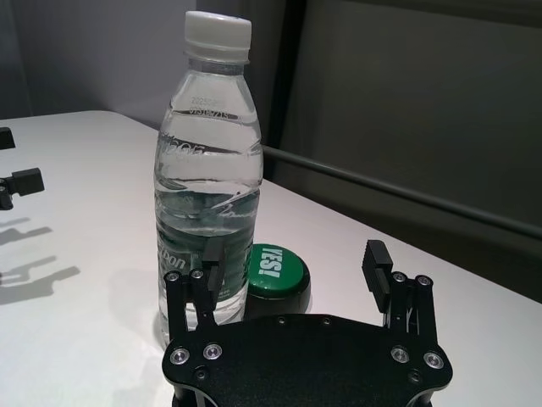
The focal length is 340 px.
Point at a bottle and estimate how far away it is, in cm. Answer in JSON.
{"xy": [207, 161], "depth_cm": 15.4}
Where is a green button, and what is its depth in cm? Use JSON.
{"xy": [275, 270], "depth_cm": 27.5}
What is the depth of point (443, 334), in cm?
28.2
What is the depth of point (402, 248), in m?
0.383
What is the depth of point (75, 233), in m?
0.339
